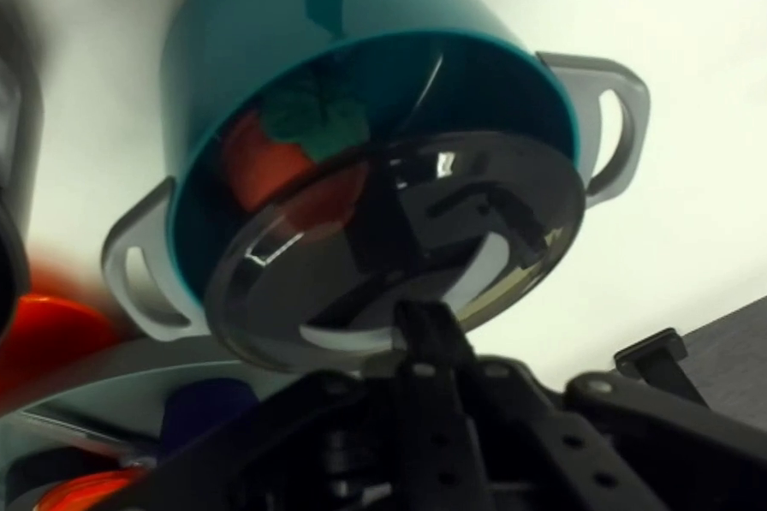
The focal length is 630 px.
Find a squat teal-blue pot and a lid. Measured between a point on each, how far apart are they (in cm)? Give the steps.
Squat teal-blue pot: pixel (378, 14), depth ~ 14.1 cm
Lid: pixel (435, 217), depth ~ 15.8 cm
Gap across the image ~ 4.7 cm
Depth gap = 15.8 - 14.1 = 1.7 cm
Total distance = sqrt(gap across the image**2 + depth gap**2) = sqrt(4.7**2 + 1.7**2) = 5.0 cm
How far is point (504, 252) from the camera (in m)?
0.175
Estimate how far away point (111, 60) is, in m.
0.206
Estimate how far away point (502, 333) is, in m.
0.390
